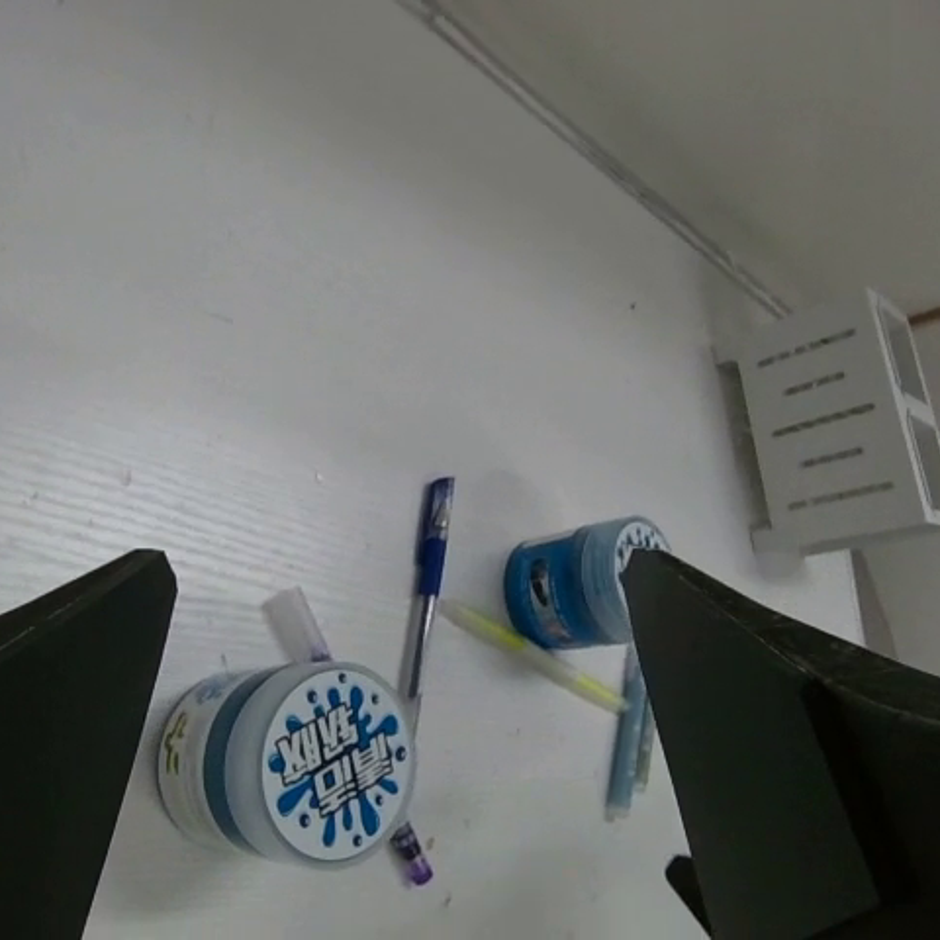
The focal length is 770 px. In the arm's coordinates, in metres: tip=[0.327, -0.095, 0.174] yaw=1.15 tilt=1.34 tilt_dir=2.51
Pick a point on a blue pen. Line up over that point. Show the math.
Blue pen: pixel (435, 514)
Where the gripper would land: (91, 658)
Error right in the image ≈ 0.156 m
Error up in the image ≈ 0.085 m
Image right, in the arm's axes = (cos(yaw), sin(yaw)) = (cos(1.15), sin(1.15)) = (0.408, 0.913)
Image up, in the arm's axes = (-sin(yaw), cos(yaw)) = (-0.913, 0.408)
Move = error right × image right + error up × image up = 0.156 × (0.408, 0.913) + 0.085 × (-0.913, 0.408) = (-0.014, 0.177) m
New position = tip + move = (0.327, -0.095) + (-0.014, 0.177) = (0.313, 0.082) m
Distance to move = √((-0.014)² + 0.177²) = 0.178 m
Lined up before moving (within 0.02 m)? 0.178 ≥ 0.02, so no
